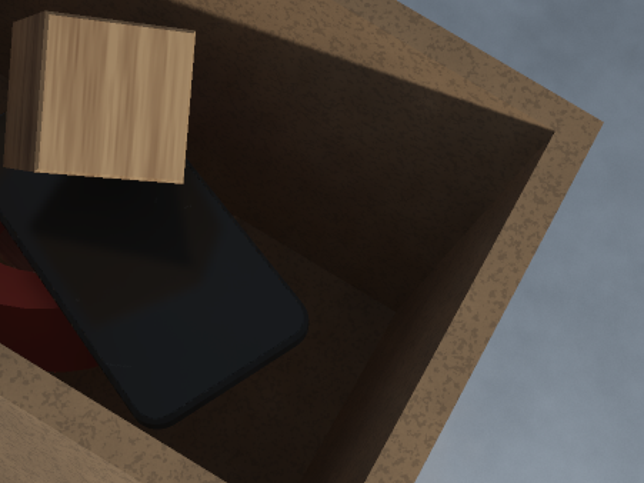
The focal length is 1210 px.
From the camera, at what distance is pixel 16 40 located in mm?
455

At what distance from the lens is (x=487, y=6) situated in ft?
2.38

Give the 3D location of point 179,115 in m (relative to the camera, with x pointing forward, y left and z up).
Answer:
(0.439, 0.052, 0.046)

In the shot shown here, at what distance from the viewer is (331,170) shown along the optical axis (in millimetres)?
550

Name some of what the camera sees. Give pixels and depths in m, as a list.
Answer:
- phone [144,277]: 0.468 m
- block [99,97]: 0.425 m

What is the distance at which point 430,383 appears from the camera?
400 mm

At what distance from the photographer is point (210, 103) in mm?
554

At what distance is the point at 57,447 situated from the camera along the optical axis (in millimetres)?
392

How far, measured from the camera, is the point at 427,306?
1.669 feet

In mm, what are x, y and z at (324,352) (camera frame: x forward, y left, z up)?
(626, -1, -57)

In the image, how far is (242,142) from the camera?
57.0 centimetres
